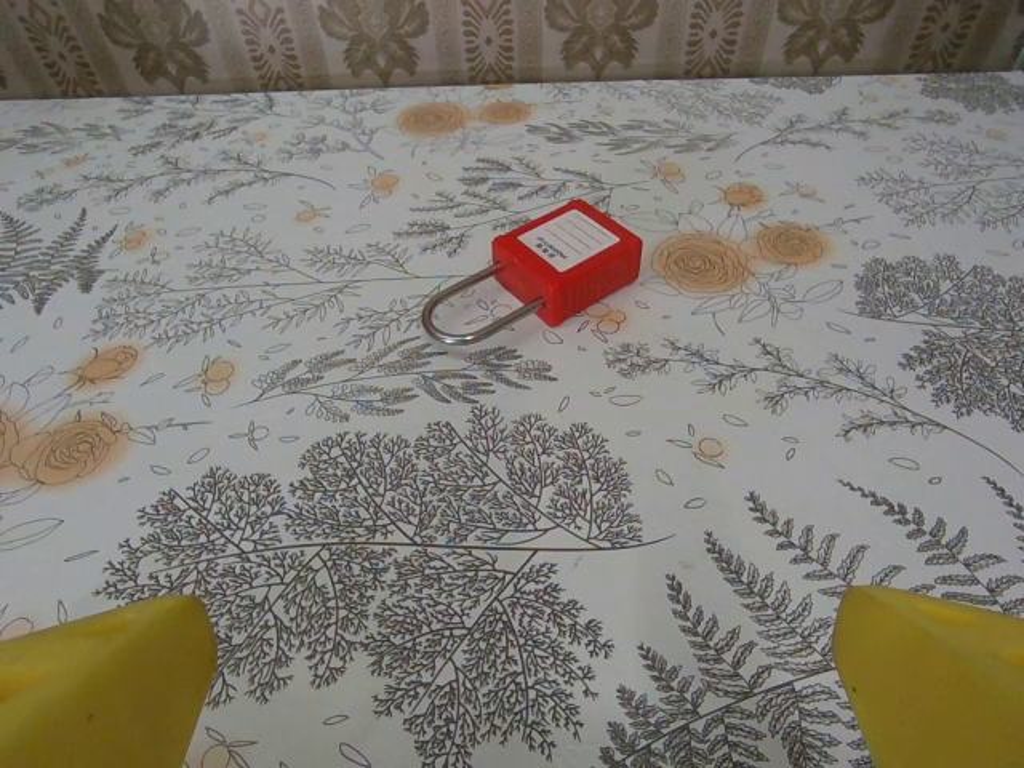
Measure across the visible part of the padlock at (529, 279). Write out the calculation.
Real size ≈ 4.1 cm
Edges: (507, 232), (552, 326)
Apparent size = sqrt((552 - 507)^2 + (326 - 232)^2) = 104 px
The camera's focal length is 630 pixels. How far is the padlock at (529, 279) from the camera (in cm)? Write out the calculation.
Depth = focal length * real size / apparent size = 630 * 4.1 / 104 = 24.8 cm
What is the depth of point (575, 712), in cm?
15.1
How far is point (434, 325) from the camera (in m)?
0.226
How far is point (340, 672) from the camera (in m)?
0.159
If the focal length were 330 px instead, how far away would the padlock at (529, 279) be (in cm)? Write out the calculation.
Depth = focal length * real size / apparent size = 330 * 4.1 / 104 = 13.0 cm
